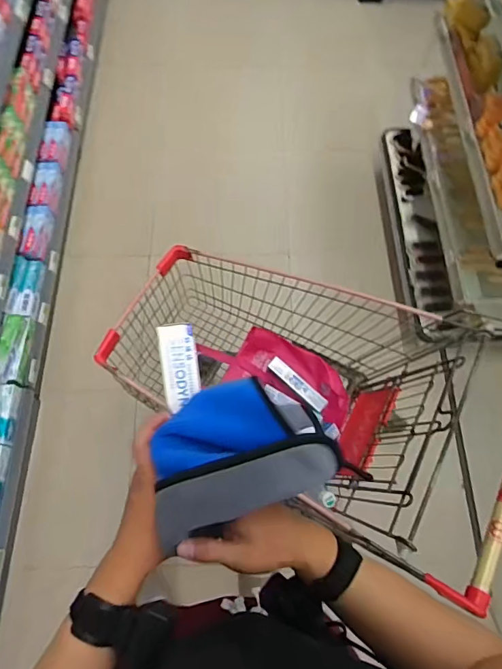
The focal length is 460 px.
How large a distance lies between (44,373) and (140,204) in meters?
0.79

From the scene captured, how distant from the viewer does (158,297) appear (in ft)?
3.63

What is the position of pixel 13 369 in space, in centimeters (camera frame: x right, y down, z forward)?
(-74.2, 10.9, 142.2)

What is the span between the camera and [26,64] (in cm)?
160.1

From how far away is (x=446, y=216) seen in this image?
1434mm

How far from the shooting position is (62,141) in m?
1.76

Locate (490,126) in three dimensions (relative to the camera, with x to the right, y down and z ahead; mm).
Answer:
(628, -546, 1196)

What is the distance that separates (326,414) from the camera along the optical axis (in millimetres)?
1151

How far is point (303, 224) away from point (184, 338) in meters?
1.44

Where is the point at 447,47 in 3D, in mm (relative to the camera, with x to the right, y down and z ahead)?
(594, -867, 1374)

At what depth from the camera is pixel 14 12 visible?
58.43 inches

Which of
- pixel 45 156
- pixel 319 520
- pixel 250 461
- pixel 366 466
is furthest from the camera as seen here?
pixel 45 156

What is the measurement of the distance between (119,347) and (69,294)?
796mm

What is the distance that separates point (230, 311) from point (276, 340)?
153mm

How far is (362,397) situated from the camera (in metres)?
1.07

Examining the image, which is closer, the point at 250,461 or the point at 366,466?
the point at 250,461

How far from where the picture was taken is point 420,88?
1615mm

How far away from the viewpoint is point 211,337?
1.27m

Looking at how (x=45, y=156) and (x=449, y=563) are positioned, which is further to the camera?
(x=45, y=156)

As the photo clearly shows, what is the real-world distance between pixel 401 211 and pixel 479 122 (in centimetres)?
47.2

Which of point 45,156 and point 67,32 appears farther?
point 67,32

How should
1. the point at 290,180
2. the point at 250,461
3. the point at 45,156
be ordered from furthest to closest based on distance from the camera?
the point at 290,180 > the point at 45,156 > the point at 250,461

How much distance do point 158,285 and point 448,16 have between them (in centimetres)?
124.3
